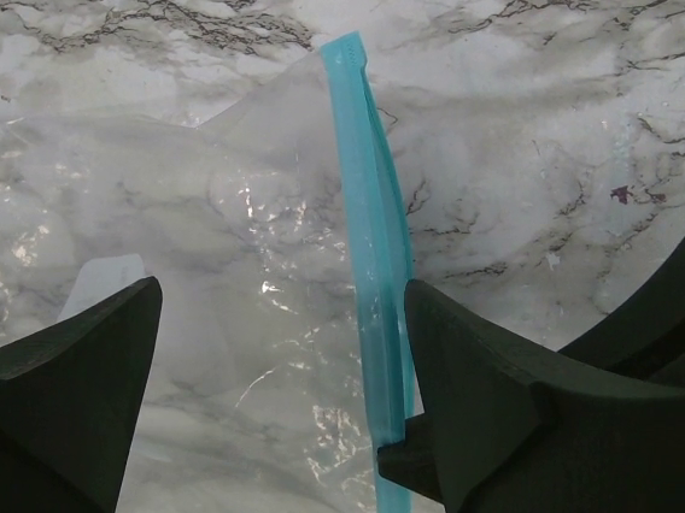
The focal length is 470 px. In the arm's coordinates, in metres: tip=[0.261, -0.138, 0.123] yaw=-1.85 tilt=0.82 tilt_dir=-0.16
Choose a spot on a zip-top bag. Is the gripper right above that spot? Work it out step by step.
Zip-top bag: at (154, 212)
Where the gripper would land: (315, 252)
Error right in the picture ~ -0.092 m
Error up in the picture ~ 0.023 m
Picture right, in the arm's axes = (cos(yaw), sin(yaw)) = (cos(-1.85), sin(-1.85)) = (-0.276, -0.961)
Picture up, in the arm's axes = (-sin(yaw), cos(yaw)) = (0.961, -0.276)
Move = error right * picture right + error up * picture up = -0.092 * (-0.276, -0.961) + 0.023 * (0.961, -0.276) = (0.047, 0.082) m
Target = tip + move = (0.261, -0.138) + (0.047, 0.082) = (0.308, -0.056) m
Length of the move = sqrt(0.047**2 + 0.082**2) = 0.095 m
Lined up (within 0.02 m)? 0.095 >= 0.02, so no
